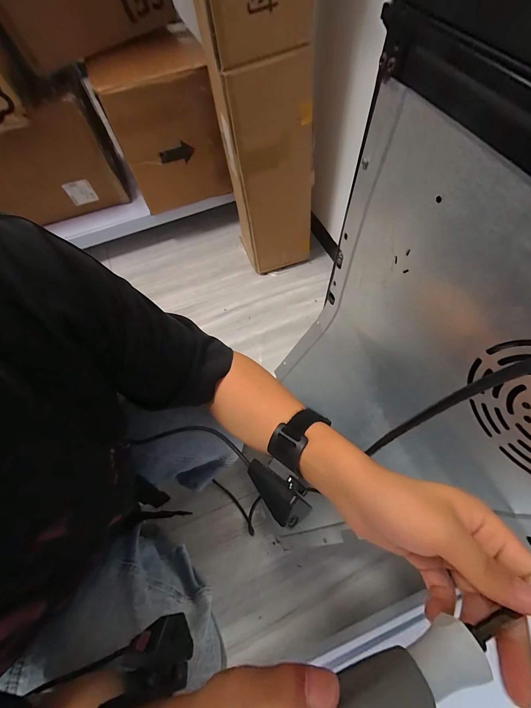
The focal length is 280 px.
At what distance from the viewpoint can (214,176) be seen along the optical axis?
0.935 metres

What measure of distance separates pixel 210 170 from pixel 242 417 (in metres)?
0.926

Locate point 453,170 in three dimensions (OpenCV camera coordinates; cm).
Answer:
(10.8, -10.5, 16.0)

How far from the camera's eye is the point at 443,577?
20.2cm

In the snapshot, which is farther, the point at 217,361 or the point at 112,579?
the point at 112,579

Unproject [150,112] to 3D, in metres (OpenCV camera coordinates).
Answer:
(-0.337, -0.710, 0.820)

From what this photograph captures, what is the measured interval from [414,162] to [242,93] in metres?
0.606

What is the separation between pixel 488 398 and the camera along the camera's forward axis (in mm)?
195

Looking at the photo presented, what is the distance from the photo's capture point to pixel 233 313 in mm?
959

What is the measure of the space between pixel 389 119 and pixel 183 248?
41.60 inches

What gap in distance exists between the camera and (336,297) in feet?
1.225

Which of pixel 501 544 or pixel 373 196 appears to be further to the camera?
pixel 373 196

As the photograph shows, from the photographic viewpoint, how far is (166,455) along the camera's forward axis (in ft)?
1.408

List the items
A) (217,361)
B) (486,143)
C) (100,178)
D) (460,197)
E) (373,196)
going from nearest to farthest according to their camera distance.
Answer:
(486,143), (460,197), (373,196), (217,361), (100,178)

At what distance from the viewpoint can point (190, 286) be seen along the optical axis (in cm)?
101.6

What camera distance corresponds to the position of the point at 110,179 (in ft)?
3.130

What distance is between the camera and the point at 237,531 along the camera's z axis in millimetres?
684

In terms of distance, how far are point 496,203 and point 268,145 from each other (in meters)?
0.692

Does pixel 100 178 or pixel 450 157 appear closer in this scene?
pixel 450 157

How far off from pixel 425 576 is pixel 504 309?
197mm

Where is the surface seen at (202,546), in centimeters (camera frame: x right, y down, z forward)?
(-15.2, 46.3, 67.0)

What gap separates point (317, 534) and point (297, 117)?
87.1 centimetres

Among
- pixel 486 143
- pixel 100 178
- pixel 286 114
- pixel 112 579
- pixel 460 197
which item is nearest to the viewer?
pixel 486 143
